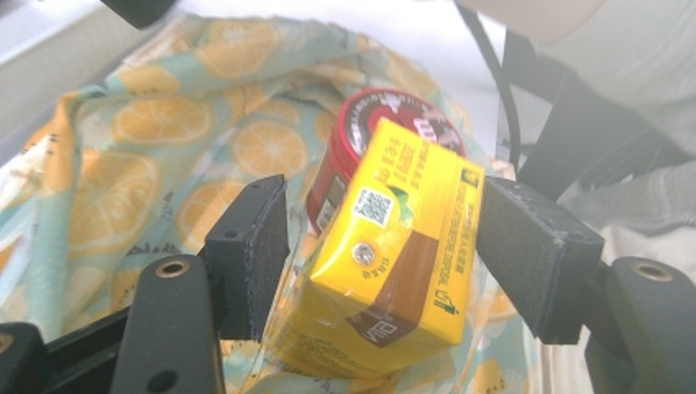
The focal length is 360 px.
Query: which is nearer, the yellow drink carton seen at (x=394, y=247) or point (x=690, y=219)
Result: the yellow drink carton seen at (x=394, y=247)
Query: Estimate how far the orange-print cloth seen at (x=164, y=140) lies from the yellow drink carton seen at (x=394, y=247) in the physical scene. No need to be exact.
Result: 0.12 meters
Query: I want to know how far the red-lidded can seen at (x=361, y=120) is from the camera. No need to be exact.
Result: 0.17 meters
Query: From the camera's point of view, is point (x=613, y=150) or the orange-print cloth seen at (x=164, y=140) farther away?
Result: point (x=613, y=150)
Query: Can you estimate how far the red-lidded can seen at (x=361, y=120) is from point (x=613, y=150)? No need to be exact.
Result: 0.37 meters
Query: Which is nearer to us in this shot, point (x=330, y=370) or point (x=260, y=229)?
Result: point (x=260, y=229)
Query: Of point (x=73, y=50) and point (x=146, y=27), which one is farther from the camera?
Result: point (x=73, y=50)
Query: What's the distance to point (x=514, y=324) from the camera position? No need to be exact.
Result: 0.20 meters
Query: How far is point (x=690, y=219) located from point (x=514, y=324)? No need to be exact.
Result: 0.19 meters
